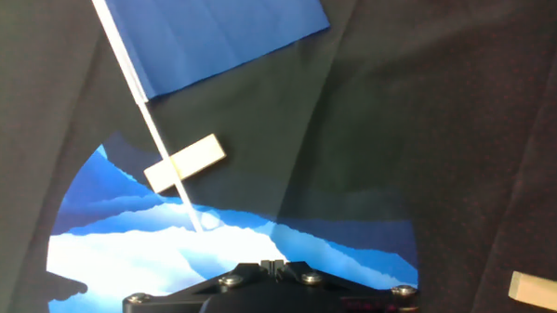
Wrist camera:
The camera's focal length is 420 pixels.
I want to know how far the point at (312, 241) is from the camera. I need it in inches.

About 16.1 inches

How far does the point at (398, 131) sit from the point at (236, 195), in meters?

About 0.171 meters

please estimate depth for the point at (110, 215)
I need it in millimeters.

About 410 millimeters

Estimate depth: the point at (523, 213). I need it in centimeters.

About 40.7 centimeters

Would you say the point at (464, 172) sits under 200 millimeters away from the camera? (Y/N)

N

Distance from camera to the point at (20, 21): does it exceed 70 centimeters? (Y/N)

N

